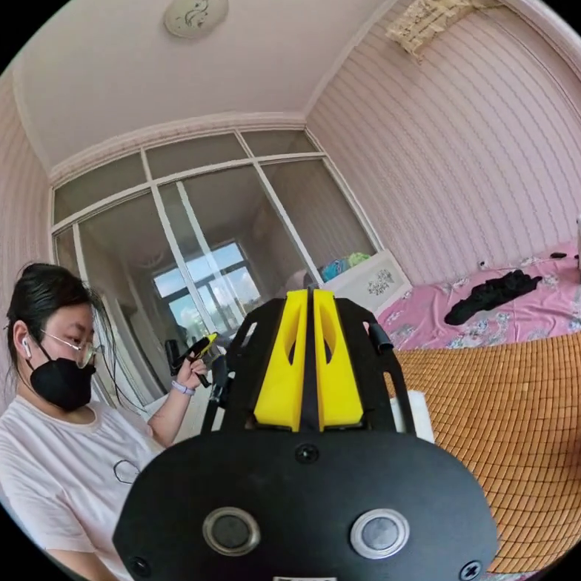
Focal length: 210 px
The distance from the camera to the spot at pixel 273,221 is 186.7 centimeters.
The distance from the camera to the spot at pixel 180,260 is 148.0 centimeters.
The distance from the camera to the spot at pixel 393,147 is 159.2 centimeters.
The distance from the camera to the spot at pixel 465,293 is 126.2 centimeters.
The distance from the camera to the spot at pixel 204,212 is 166.5 centimeters.
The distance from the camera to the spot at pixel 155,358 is 134.9 centimeters.
